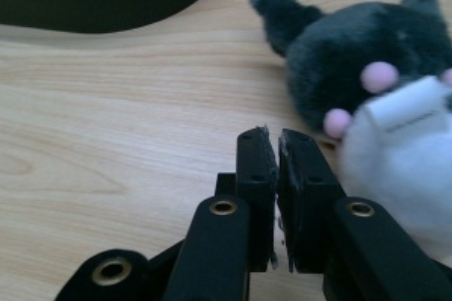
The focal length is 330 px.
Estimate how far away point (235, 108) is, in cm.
16.5
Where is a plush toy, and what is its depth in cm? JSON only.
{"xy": [431, 159], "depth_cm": 8.5}
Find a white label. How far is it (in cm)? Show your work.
Location: (405, 114)
Edge pixels: (376, 129), (445, 99)
Apparent span = √((445 − 376)² + (129 − 99)²) = 75 px
True span ≈ 1.9 cm
Depth = focal length × true span ÷ apparent span = 330 × 1.9 ÷ 75 = 8.4 cm
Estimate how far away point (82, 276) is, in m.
0.056
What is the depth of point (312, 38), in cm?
12.6
